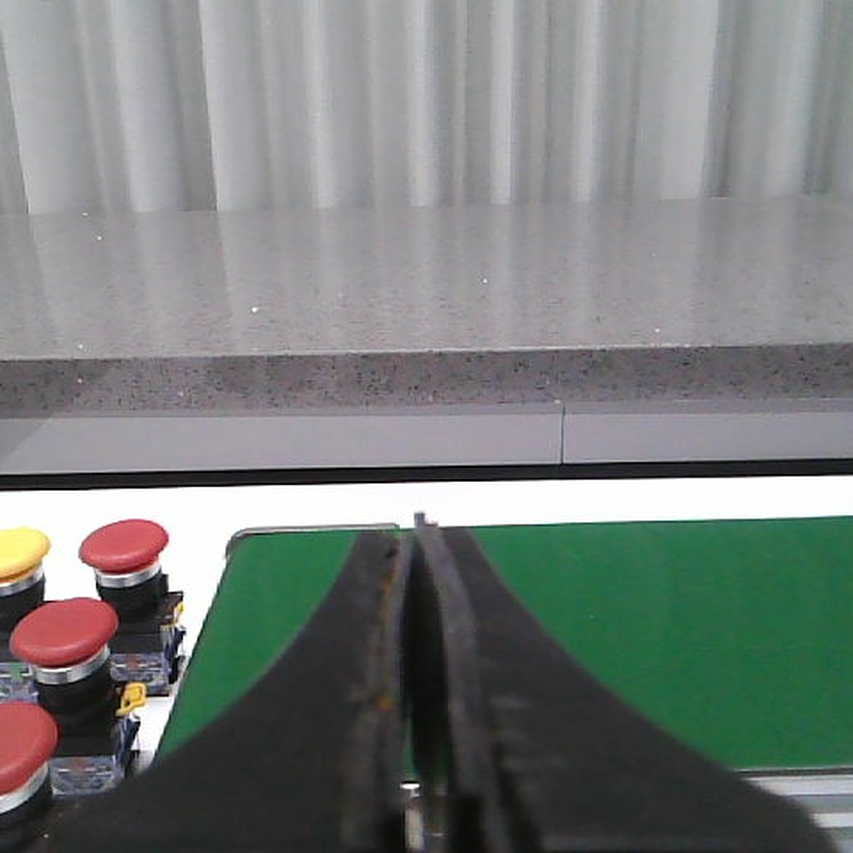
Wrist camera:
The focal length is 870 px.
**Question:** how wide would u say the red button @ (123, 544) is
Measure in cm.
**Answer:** 3.6

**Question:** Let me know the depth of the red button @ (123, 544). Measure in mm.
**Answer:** 390

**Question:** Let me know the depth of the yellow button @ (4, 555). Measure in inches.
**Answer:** 15.2

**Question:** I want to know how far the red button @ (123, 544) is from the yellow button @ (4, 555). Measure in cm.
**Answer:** 5.1

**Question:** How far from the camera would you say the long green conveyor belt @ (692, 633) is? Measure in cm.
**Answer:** 32.6

